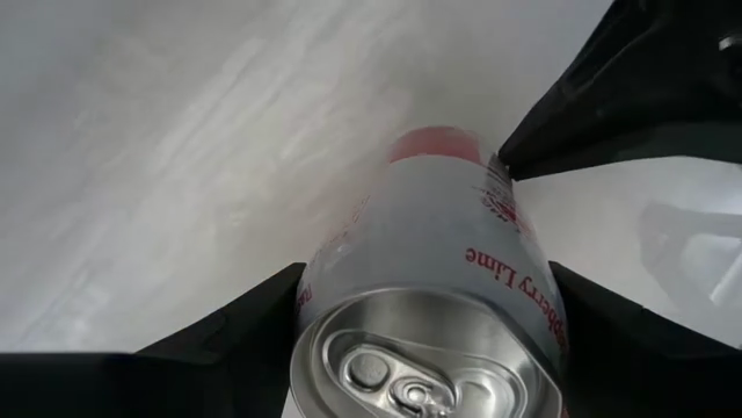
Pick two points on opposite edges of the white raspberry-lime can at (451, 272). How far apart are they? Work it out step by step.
Actual size ~ 5.8 cm
Endpoints: (304, 272), (550, 272)
Apparent size = 550 - 304 = 246 px
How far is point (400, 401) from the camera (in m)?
0.09
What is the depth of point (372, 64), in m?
0.21
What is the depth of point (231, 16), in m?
0.19
